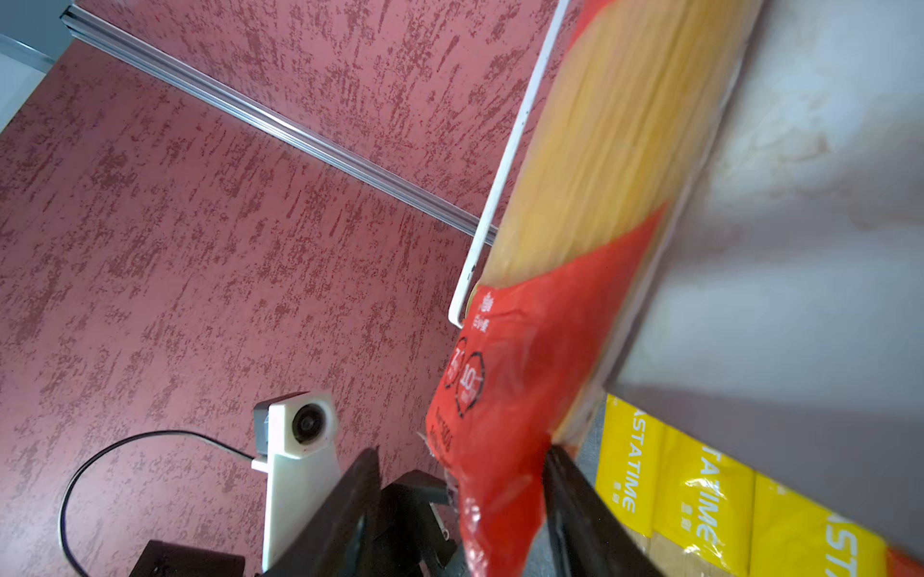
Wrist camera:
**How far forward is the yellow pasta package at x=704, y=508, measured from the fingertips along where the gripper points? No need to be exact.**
13 cm

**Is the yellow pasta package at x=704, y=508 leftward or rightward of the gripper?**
Right

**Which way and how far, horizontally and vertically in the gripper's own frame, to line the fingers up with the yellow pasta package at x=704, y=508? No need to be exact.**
24 cm to the right and 24 cm down

